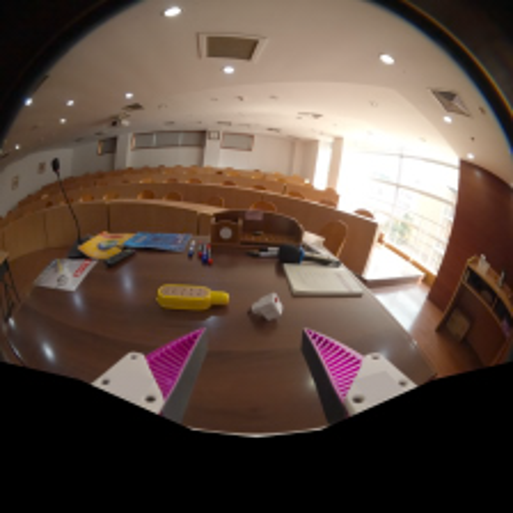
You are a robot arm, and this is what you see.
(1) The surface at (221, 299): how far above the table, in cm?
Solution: 2.1 centimeters
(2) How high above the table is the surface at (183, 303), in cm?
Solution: 2.1 centimeters
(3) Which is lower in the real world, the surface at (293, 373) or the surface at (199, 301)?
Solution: the surface at (293, 373)
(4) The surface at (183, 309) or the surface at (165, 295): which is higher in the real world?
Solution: the surface at (165, 295)
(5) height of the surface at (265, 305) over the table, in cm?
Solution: 4.5 centimeters
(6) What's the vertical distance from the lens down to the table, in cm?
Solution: 32.2 centimeters
